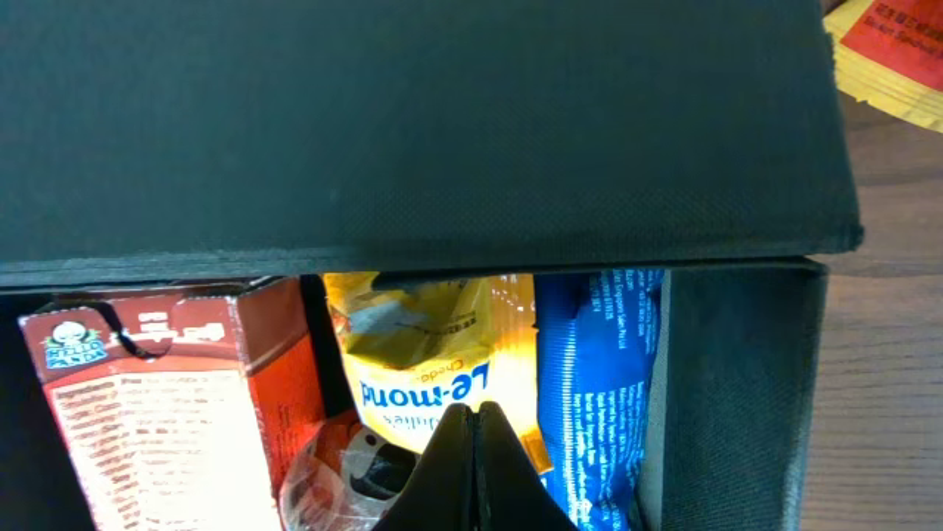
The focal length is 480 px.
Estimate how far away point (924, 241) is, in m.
0.150
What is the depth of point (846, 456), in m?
0.171
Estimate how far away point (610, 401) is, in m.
0.127
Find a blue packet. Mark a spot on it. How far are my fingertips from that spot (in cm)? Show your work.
Where the fingertips would meet: at (466, 439), depth ~ 9.5 cm
Blue packet: at (597, 307), depth ~ 12.4 cm
Ahead = object depth - fingertip depth = 12.4 - 9.5 = 2.9 cm
Right of the fingertips ~ 3.4 cm
Down from the fingertips ~ -2.3 cm
Total distance = sqrt(ahead**2 + right**2 + down**2) = sqrt(2.9**2 + 3.4**2 + (-2.3)**2) = 5.0 cm
